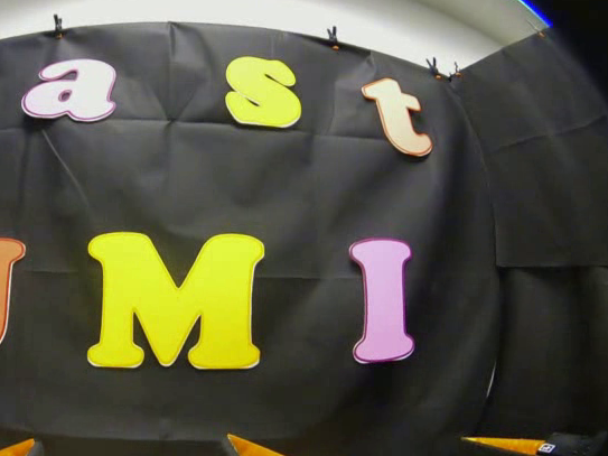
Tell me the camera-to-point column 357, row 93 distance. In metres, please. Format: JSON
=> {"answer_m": 0.908}
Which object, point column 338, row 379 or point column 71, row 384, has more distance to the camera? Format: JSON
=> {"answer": "point column 338, row 379"}
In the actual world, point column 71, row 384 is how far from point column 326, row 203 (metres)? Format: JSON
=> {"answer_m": 0.637}
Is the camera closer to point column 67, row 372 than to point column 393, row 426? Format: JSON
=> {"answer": true}
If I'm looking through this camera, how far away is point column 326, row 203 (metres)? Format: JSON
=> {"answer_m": 0.757}
